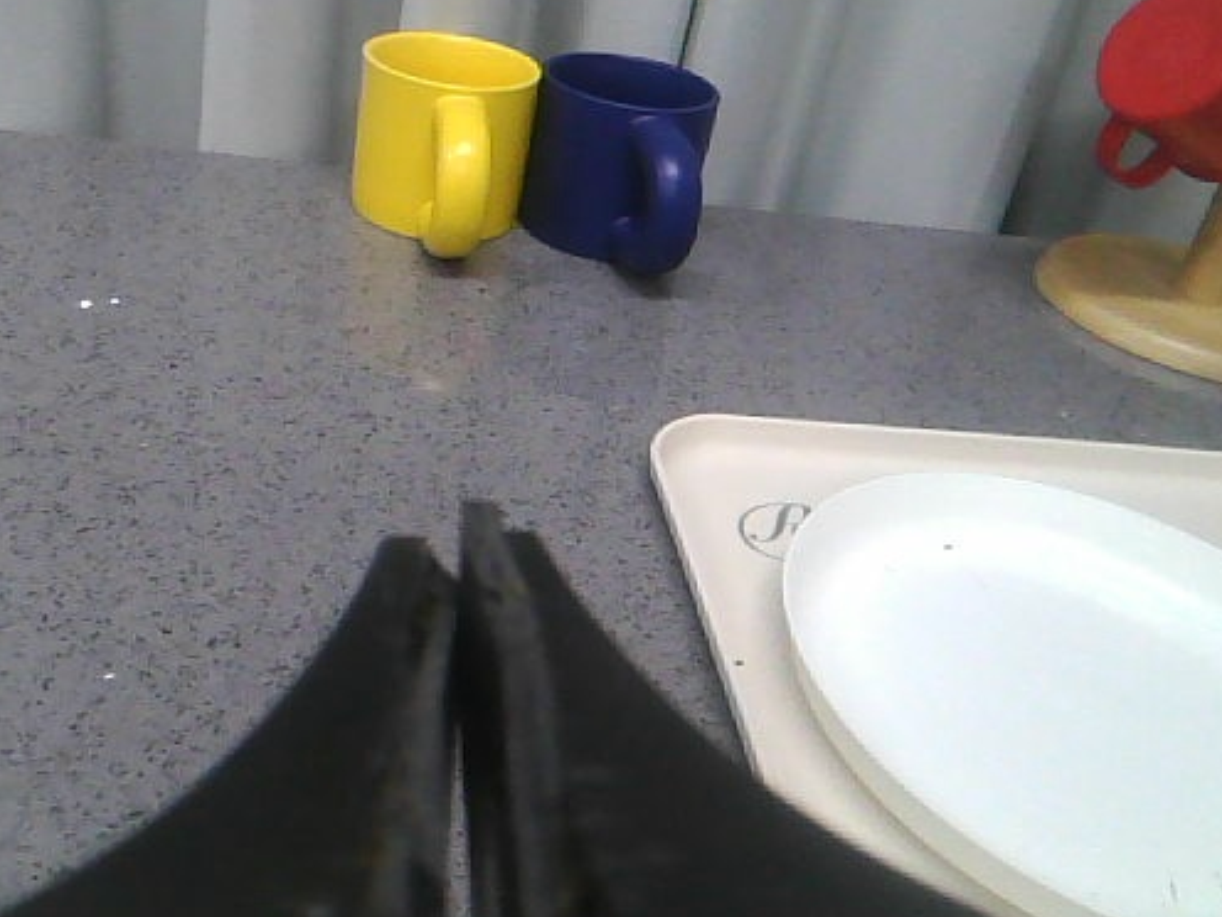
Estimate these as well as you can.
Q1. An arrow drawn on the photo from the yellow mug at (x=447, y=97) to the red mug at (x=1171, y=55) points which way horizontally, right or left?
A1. Right.

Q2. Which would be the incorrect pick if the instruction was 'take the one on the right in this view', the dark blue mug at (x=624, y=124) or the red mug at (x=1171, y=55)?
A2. The dark blue mug.

